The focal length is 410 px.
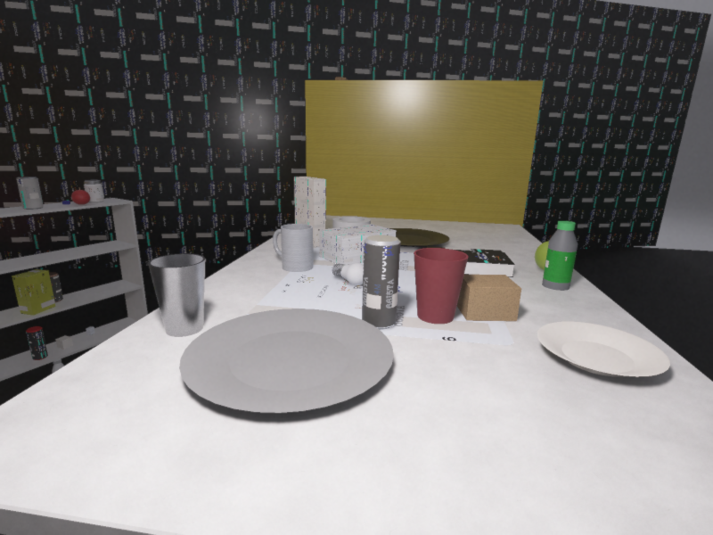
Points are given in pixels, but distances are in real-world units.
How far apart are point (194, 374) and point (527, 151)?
51.92 inches

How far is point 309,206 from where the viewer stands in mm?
1072

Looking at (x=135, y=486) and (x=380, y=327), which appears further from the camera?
(x=380, y=327)

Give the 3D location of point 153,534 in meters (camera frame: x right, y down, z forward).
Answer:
(-0.143, 0.188, 0.288)

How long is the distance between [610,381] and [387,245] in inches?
12.57

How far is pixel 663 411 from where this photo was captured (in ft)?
1.426

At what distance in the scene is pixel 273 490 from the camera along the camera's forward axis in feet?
1.063

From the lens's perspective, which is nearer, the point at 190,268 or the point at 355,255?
the point at 190,268

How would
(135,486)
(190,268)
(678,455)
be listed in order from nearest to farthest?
(135,486) → (678,455) → (190,268)

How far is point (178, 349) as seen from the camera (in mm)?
540

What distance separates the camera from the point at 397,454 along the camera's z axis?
36.6 cm

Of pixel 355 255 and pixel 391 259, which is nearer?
pixel 391 259

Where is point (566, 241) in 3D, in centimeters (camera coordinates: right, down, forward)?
(39.7, -5.0, 77.4)

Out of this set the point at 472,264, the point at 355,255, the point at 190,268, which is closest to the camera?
the point at 190,268

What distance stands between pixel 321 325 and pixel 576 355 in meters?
0.348

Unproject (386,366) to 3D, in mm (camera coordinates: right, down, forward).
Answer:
(35, 115, 480)

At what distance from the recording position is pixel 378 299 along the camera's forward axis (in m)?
0.593

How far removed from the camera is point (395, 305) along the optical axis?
609 millimetres

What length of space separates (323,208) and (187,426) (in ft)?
2.476

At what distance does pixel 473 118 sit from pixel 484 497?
51.53 inches

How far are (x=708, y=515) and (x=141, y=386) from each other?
0.531 meters

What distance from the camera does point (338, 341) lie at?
0.563m

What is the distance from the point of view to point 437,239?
116.7cm
